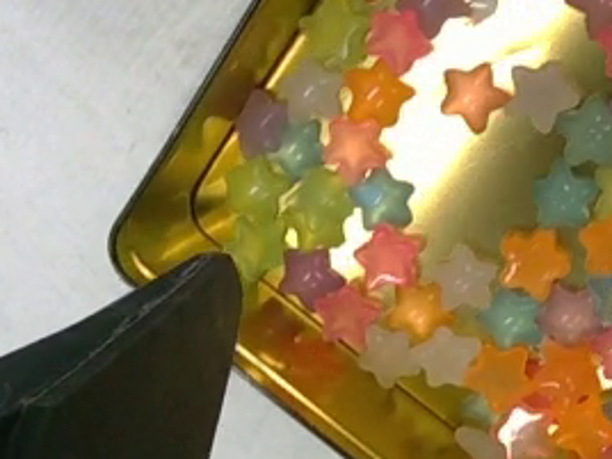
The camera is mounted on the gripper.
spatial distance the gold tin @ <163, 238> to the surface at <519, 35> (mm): 123
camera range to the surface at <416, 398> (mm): 289
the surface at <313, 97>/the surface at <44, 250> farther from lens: surface at <44, 250>
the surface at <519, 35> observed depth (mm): 251
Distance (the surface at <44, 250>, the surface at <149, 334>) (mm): 236
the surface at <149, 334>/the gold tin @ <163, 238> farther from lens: gold tin @ <163, 238>
